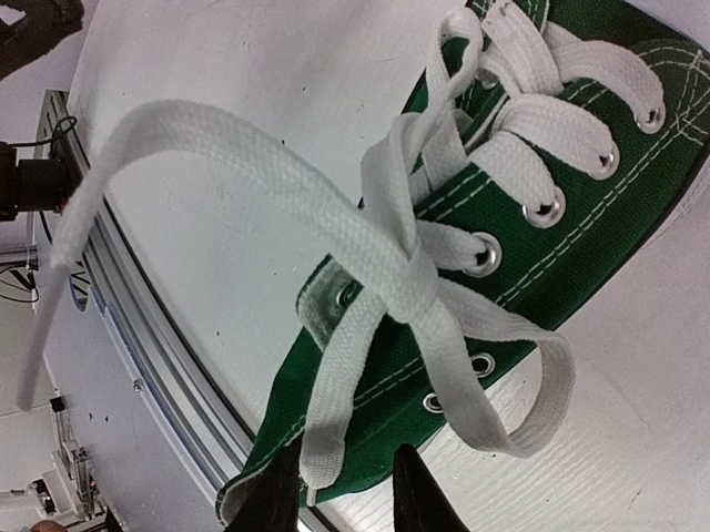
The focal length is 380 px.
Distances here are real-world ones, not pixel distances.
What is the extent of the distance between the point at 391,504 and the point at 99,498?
82.4 centimetres

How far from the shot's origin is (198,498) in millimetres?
260

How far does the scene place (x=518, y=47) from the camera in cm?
6.7

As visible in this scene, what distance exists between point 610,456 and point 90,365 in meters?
0.496

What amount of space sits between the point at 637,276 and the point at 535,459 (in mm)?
78

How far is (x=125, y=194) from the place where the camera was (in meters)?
0.295

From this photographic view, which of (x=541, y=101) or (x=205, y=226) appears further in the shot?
(x=205, y=226)

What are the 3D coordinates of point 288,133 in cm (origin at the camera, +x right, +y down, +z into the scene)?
(-2.8, -6.5, 17.7)

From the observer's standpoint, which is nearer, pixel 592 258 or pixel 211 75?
pixel 592 258

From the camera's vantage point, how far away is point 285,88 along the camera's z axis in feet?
0.573

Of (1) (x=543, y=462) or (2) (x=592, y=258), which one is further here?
(1) (x=543, y=462)

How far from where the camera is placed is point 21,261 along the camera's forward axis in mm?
521

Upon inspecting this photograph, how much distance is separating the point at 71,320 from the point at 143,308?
0.260 m

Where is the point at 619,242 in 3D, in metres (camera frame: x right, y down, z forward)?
(0.064, -0.006, 0.074)

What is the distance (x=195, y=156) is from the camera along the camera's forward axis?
0.224m

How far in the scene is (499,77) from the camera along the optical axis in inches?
2.75

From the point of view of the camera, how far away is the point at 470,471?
0.455 feet

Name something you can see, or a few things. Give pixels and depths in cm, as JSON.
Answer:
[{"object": "metal rail", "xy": [133, 333], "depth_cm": 28.1}]
